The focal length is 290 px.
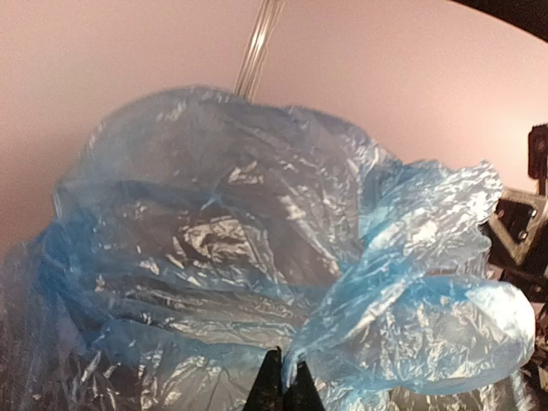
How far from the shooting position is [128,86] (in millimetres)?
531

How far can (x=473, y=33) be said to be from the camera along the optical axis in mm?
454

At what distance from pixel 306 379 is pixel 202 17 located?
2.476 feet

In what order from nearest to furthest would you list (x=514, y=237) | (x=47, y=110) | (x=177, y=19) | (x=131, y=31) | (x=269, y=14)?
(x=514, y=237)
(x=47, y=110)
(x=131, y=31)
(x=177, y=19)
(x=269, y=14)

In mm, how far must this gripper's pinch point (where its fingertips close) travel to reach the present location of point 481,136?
642

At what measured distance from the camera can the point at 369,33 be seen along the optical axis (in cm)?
58.0

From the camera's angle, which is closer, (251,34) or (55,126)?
(55,126)

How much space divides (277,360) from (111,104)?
64.0 centimetres

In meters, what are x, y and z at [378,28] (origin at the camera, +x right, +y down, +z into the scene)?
(0.231, -0.443, 0.565)

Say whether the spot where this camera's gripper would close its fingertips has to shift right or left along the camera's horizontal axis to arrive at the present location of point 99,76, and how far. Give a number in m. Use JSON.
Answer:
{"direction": "left", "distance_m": 0.373}

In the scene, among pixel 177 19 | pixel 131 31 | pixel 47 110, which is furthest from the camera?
pixel 177 19

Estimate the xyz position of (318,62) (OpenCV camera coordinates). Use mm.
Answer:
(95, -389, 671)

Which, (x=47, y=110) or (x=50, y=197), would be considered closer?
(x=47, y=110)

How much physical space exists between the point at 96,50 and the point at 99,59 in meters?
0.02

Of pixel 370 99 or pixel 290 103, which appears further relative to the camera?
pixel 290 103

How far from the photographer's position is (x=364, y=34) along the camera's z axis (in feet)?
1.93

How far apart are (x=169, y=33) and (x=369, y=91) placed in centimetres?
48.8

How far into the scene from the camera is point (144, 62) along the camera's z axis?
1.744 feet

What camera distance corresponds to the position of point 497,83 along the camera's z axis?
457mm

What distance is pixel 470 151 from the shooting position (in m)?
0.53

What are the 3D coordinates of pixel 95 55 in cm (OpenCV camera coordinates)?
(-36.9, -31.5, 43.1)

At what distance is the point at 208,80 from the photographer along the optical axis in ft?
2.33

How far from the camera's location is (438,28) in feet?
1.61

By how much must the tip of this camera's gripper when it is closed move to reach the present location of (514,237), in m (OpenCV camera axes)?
(0.194, -0.033, 0.093)

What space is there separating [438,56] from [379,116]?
0.21m

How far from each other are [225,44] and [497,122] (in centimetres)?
69.9
